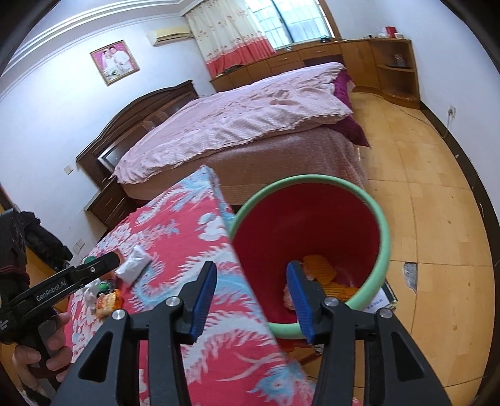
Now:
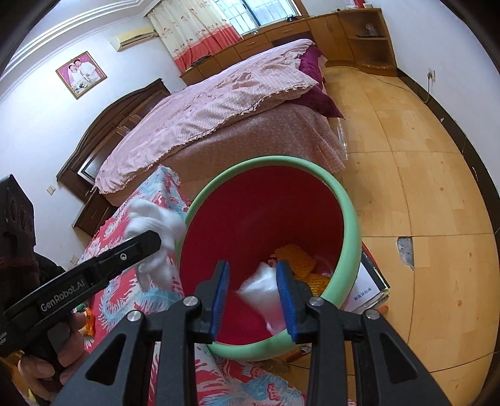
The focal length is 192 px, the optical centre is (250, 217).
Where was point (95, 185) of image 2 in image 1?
[114, 173]
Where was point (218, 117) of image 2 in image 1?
[256, 129]
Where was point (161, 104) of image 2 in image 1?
[190, 105]
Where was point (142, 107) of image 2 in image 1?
[170, 105]
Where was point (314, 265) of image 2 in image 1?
[335, 275]
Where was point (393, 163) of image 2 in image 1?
[407, 193]
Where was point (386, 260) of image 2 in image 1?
[392, 282]
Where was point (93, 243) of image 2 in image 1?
[120, 227]
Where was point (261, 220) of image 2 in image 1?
[298, 229]
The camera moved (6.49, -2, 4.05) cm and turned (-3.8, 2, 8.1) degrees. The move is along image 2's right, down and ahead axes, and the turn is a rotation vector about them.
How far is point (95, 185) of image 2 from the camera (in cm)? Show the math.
Same point in image 1: (114, 173)
Lens distortion: too large to triangulate
Estimated depth ≈ 142.7 cm
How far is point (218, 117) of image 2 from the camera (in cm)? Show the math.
Same point in image 1: (256, 129)
Lens distortion: too large to triangulate
Estimated depth ≈ 62.5 cm
